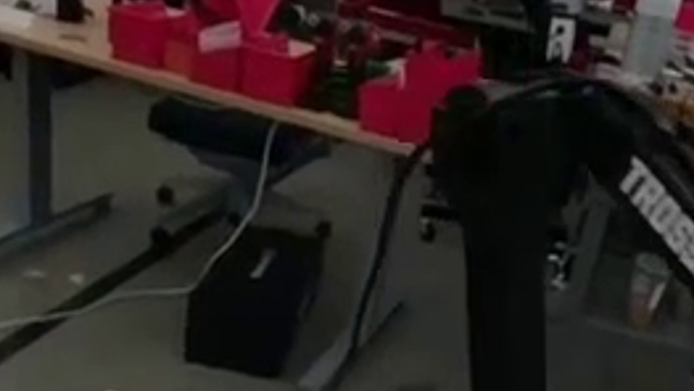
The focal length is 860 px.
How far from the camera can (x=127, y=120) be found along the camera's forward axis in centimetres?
425.5

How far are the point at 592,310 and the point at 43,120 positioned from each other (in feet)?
6.098

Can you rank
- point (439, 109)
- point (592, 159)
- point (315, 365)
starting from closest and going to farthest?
point (592, 159)
point (439, 109)
point (315, 365)

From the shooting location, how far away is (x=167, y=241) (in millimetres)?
3151

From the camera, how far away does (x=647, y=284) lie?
220.5 cm

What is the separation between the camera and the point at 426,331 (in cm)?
280.9

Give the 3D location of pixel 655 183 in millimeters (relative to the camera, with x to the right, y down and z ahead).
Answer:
(161, -7, 431)

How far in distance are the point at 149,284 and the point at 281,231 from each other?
1.496 feet

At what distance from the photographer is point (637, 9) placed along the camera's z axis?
1.984 m

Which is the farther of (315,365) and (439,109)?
(315,365)

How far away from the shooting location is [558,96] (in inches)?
18.59

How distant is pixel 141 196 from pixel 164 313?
2.950 ft

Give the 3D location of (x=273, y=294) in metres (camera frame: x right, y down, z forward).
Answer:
(-0.202, 0.284, 2.464)

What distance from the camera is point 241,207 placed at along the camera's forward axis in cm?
337.9

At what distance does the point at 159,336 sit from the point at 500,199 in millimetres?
2193

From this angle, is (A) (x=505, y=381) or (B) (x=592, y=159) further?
(A) (x=505, y=381)

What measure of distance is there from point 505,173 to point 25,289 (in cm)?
249.0

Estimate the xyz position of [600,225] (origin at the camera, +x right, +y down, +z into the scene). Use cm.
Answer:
(68.1, 8.0, 223.2)

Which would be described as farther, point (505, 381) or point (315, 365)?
point (315, 365)

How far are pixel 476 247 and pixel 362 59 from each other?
165.2 cm

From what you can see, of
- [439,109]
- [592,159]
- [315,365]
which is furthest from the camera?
[315,365]

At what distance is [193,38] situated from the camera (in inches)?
87.02

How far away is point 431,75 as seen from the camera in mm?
2030
